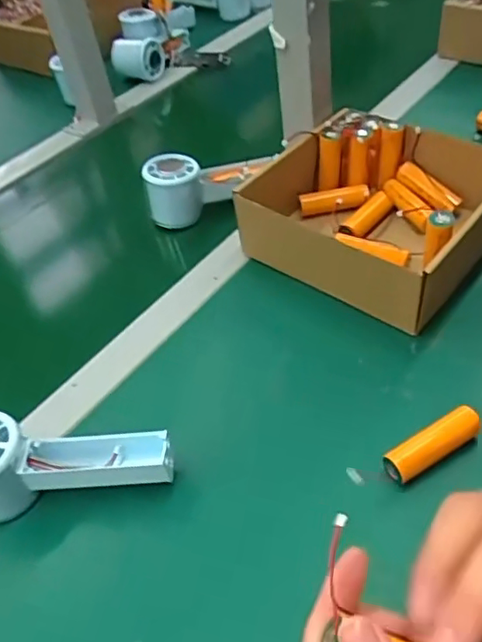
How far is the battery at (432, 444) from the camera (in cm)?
40.1
